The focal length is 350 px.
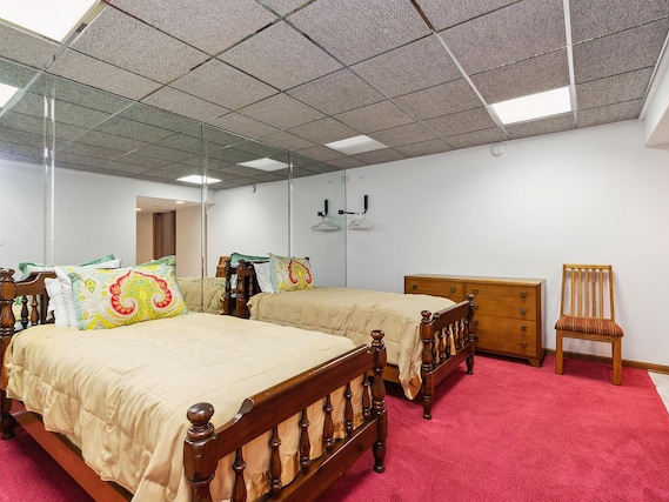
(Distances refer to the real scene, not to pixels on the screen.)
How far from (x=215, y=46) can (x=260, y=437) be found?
214 cm

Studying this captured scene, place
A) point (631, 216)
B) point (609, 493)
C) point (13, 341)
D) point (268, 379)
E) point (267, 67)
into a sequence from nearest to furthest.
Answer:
1. point (268, 379)
2. point (609, 493)
3. point (13, 341)
4. point (267, 67)
5. point (631, 216)

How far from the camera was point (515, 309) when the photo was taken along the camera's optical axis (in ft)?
11.5

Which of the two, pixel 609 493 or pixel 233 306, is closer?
pixel 609 493

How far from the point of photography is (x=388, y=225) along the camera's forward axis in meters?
4.99

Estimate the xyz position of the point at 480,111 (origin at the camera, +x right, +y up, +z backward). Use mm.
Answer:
(1314, 1258, -3133)

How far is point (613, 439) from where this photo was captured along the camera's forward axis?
2109 millimetres

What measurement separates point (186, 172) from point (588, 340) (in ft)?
14.1

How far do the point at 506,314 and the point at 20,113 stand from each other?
454cm

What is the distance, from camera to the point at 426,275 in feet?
14.1

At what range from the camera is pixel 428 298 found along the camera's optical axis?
3361 millimetres

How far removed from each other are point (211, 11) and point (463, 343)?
302 cm

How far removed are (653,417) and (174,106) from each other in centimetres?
431

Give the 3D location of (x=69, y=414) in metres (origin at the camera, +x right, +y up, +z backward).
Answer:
(-1.10, -0.68, -1.47)

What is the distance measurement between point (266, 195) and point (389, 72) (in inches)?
97.2

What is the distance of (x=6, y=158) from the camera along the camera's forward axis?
2.43 m

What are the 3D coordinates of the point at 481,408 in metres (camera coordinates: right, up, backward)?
(1.07, -1.14, -2.52)

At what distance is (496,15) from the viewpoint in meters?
1.85

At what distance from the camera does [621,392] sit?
280 cm

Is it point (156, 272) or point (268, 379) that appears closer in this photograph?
point (268, 379)

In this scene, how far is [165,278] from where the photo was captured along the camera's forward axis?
242 centimetres

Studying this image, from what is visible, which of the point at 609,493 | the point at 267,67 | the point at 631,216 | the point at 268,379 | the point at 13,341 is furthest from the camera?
the point at 631,216

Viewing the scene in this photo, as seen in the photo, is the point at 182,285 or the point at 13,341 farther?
the point at 182,285
